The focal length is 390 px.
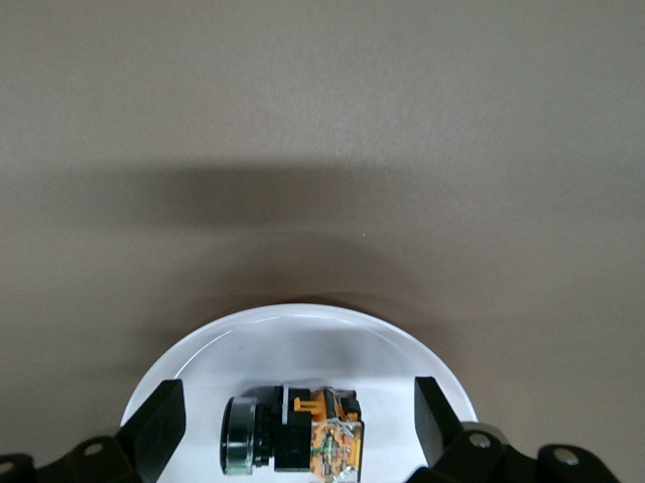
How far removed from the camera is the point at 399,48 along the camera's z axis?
0.173 m

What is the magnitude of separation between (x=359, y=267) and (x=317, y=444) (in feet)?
0.284

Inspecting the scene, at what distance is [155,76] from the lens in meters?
0.174

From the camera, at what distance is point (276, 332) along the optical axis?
0.196 meters

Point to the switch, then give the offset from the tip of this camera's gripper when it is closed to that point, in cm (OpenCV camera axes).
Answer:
(286, 434), offset (-0.7, 3.1, 1.9)

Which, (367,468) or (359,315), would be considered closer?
(359,315)

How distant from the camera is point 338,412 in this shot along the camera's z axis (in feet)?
0.620

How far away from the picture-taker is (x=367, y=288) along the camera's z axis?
19.8 cm

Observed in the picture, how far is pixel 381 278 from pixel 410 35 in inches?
4.46

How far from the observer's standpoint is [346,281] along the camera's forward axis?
7.77 inches

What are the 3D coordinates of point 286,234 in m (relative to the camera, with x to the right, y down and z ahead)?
(-0.019, -0.004, 0.192)

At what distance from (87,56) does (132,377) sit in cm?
15.8

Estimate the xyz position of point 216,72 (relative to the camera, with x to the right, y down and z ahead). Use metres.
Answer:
(-0.049, -0.076, 0.174)

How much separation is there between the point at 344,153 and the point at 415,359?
11.0 cm

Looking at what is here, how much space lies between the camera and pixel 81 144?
7.05 inches

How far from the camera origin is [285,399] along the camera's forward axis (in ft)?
0.632

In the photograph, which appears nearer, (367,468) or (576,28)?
(576,28)
